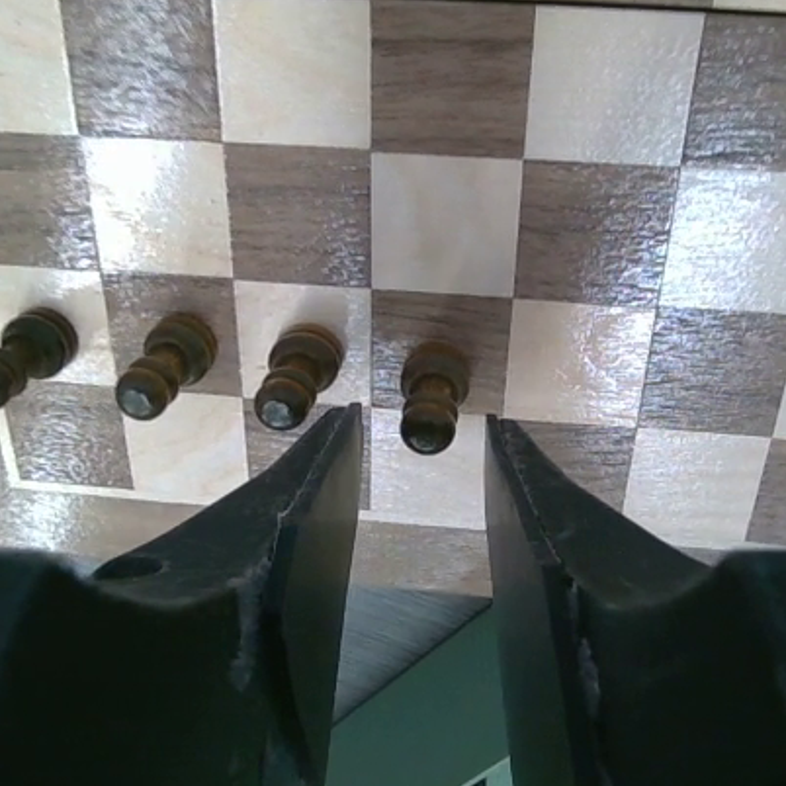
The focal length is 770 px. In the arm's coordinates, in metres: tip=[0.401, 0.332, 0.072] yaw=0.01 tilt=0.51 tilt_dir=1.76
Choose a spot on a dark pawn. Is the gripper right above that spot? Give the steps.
Dark pawn: at (42, 339)
Going straight down, the gripper lands at: (419, 427)
Error right in the image ≈ -0.087 m
Error up in the image ≈ 0.009 m
Image right, in the arm's axes = (cos(yaw), sin(yaw)) = (cos(0.01), sin(0.01)) = (1.000, 0.010)
Image up, in the arm's axes = (-sin(yaw), cos(yaw)) = (-0.010, 1.000)
Move = error right × image right + error up × image up = -0.087 × (1.000, 0.010) + 0.009 × (-0.010, 1.000) = (-0.087, 0.008) m
Target = tip + move = (0.401, 0.332) + (-0.087, 0.008) = (0.314, 0.340) m
Length of the move = √((-0.087)² + 0.008²) = 0.087 m
Lined up (within 0.02 m)? 0.087 ≥ 0.02, so no
